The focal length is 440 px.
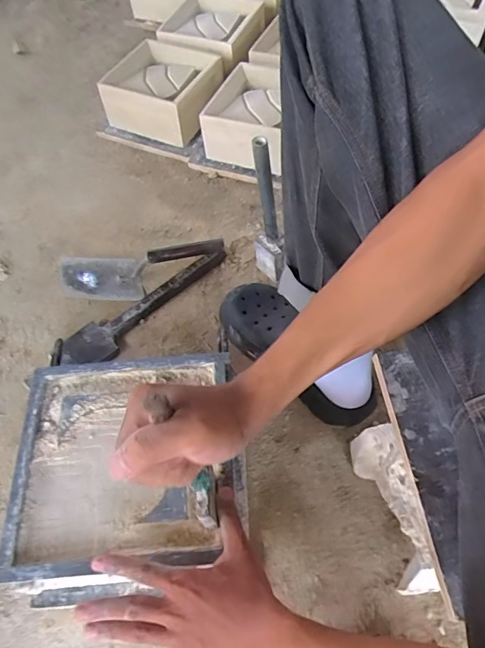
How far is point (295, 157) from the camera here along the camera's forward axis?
0.47 m

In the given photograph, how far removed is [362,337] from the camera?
0.31m

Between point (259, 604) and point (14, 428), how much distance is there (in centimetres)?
45.5

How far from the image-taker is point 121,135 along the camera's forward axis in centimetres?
97.9

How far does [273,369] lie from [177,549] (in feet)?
0.77

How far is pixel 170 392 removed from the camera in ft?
0.93

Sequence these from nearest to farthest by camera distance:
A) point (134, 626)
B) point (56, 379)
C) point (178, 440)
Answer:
point (178, 440), point (134, 626), point (56, 379)

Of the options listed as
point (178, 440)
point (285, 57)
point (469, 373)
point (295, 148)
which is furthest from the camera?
point (295, 148)

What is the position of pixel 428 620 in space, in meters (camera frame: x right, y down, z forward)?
(0.216, 0.345, 0.508)

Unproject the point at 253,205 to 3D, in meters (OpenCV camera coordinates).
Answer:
(0.022, -0.239, 0.885)

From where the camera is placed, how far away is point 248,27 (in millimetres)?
1066

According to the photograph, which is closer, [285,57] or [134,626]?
[134,626]

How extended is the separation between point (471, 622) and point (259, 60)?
1012 mm

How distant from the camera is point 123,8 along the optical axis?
132.1 centimetres

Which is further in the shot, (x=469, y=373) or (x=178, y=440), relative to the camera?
(x=469, y=373)

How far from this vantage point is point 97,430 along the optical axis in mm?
494

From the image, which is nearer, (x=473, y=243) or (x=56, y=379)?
(x=473, y=243)

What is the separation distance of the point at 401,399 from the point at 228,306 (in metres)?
0.29

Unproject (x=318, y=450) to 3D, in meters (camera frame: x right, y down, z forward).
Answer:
(0.105, 0.176, 0.606)

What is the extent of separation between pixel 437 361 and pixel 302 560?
12.83 inches

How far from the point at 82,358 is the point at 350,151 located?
1.625 ft

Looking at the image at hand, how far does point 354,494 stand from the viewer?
0.58 metres

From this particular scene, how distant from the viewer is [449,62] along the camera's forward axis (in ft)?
1.16
